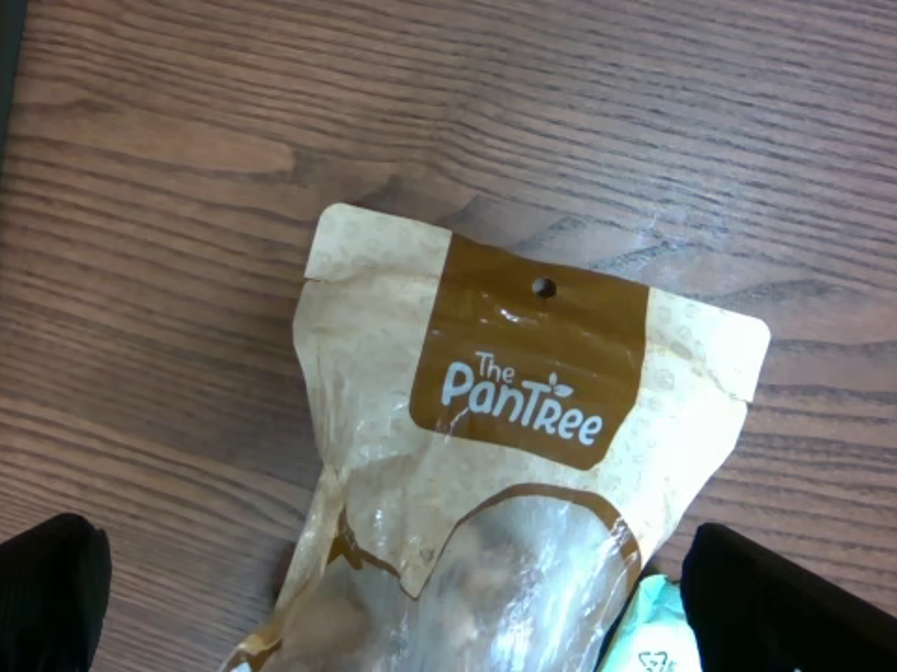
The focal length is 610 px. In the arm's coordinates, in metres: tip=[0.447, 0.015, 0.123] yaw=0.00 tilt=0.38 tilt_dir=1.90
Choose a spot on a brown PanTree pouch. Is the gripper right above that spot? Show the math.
Brown PanTree pouch: at (529, 389)
Spot straight below the gripper: (422, 425)
Error right in the picture ≈ 0.031 m
Error up in the picture ≈ 0.010 m
Picture right, in the arm's axes = (cos(yaw), sin(yaw)) = (cos(0.00), sin(0.00)) = (1.000, 0.000)
Picture up, in the arm's axes = (-sin(yaw), cos(yaw)) = (0.000, 1.000)
Move = error right * picture right + error up * picture up = 0.031 * (1.000, 0.000) + 0.010 * (0.000, 1.000) = (0.031, 0.010) m
New position = tip + move = (0.447, 0.015) + (0.031, 0.010) = (0.478, 0.025) m
Length of the move = sqrt(0.031^2 + 0.010^2) = 0.033 m
Lined up (within 0.02 m)? 0.033 >= 0.02, so no
